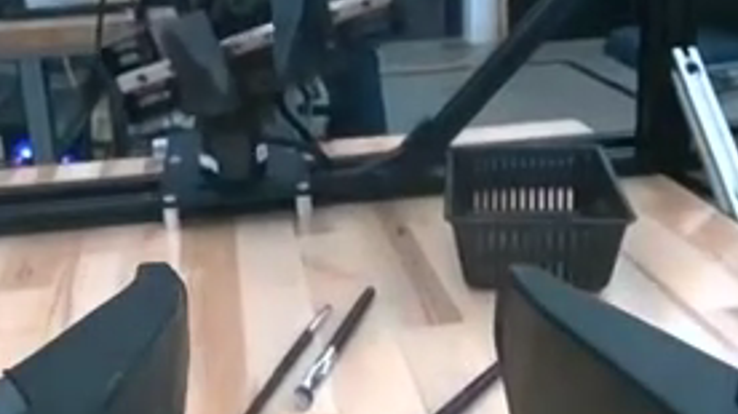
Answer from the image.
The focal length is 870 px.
Question: How far apart, point to point, are point (560, 198) and the brushes at (319, 367)?
A) 94 mm B) 194 mm C) 278 mm D) 135 mm
Answer: C)

Question: What is the direct line distance between point (651, 156) and point (132, 172)?
A) 141 mm B) 461 mm C) 254 mm
Answer: B)

Question: Tell me the distance between point (148, 70) and point (399, 345).
A) 226 mm B) 483 mm
Answer: A)

Question: What distance separates the brushes at (319, 367) from the camera?
A) 999 mm B) 483 mm
Answer: B)

Question: Checking: how far is point (493, 385) from point (25, 14)?
A) 1804 mm B) 3314 mm
Answer: A)

Question: How far off is point (132, 172) from whoever took this picture?
A) 386 mm B) 797 mm
Answer: B)

